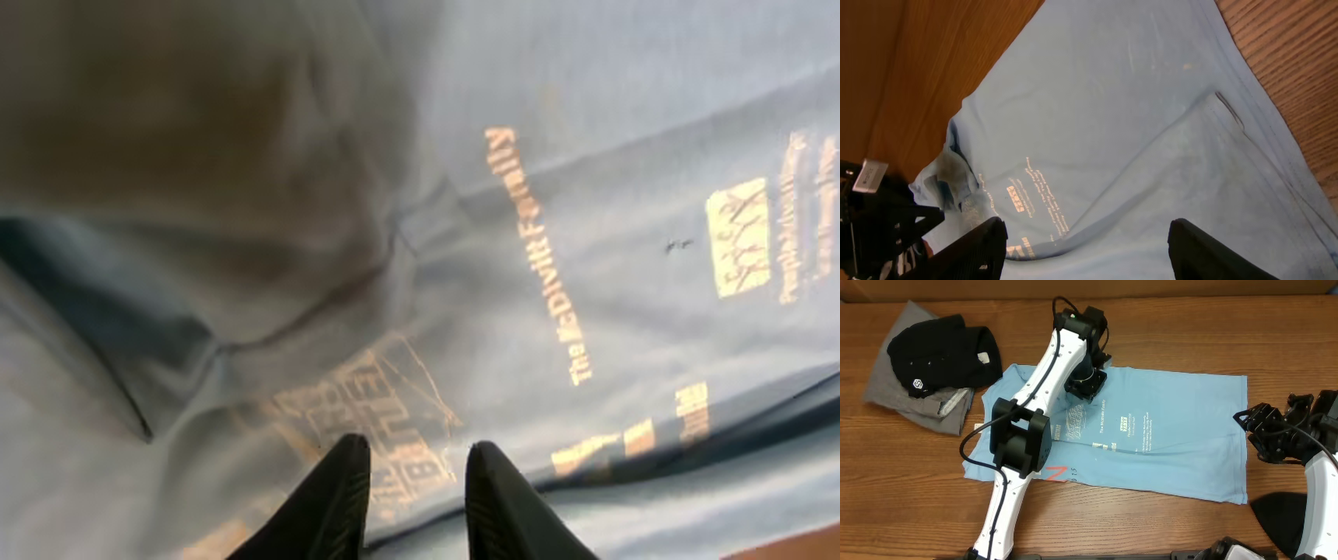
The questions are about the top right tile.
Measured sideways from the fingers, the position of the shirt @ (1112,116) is 0.025 meters to the right.
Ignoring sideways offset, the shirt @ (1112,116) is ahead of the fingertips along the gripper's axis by 0.172 meters.
